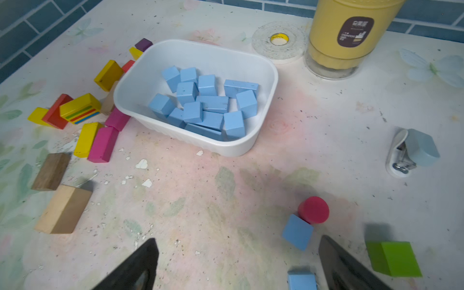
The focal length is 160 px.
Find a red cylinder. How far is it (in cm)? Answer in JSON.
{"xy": [314, 210], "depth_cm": 20.0}
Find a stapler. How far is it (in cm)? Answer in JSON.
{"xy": [411, 153], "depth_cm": 20.9}
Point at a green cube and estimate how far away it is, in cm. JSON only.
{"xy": [394, 258], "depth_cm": 17.6}
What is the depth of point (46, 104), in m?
0.36
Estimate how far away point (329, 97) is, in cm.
30.2
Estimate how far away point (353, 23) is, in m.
0.23
